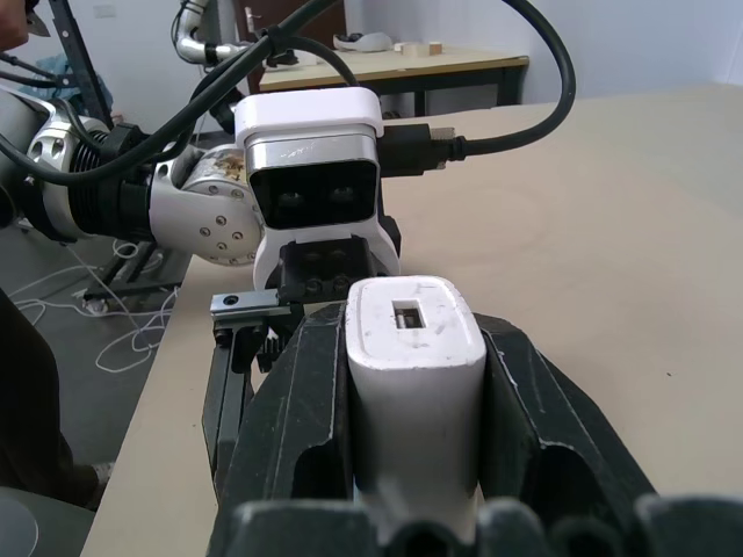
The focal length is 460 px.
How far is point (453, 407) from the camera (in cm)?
7.0
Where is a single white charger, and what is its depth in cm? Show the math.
Pixel: (410, 348)
Opposite edges: (356, 402), (480, 409)
Size in pixels = √((480 - 356)² + (409 - 402)²) = 124 px
Real size ≈ 1.9 cm
Distance from the camera = focal length · real size / size in pixels = 460 · 1.9 / 124 = 7.0 cm
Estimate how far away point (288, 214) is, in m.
0.169
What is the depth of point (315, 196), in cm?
16.3
